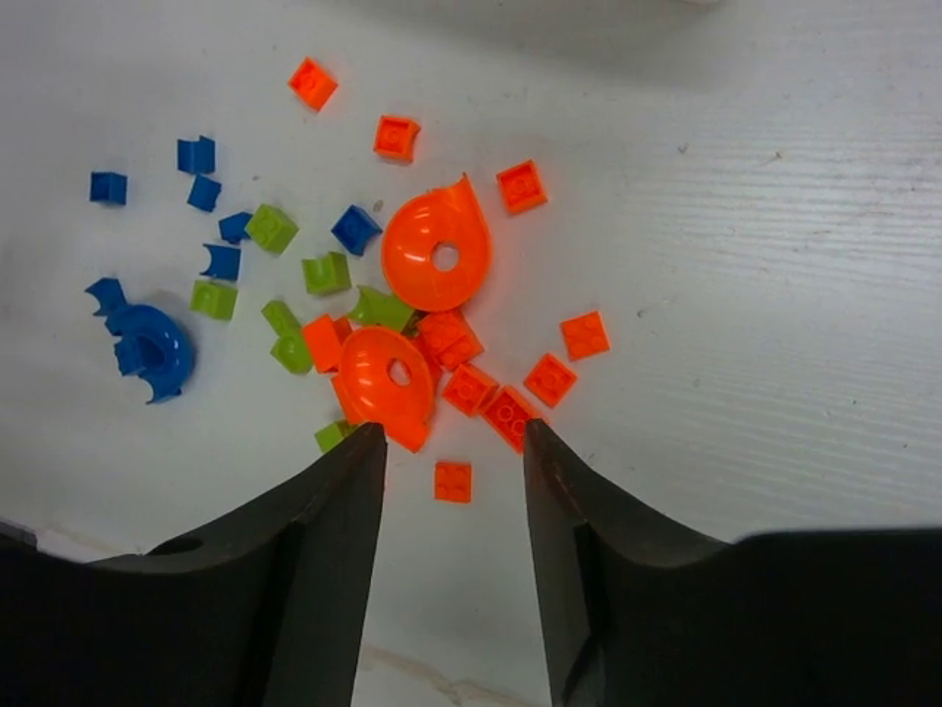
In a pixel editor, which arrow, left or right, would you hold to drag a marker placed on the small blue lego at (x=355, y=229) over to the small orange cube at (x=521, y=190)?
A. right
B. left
A
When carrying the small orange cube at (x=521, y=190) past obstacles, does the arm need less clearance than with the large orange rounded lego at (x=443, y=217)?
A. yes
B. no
A
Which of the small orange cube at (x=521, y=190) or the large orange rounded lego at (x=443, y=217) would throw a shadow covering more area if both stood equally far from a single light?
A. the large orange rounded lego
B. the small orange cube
A
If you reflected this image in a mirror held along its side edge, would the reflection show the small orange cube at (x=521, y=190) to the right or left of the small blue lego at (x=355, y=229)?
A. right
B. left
B
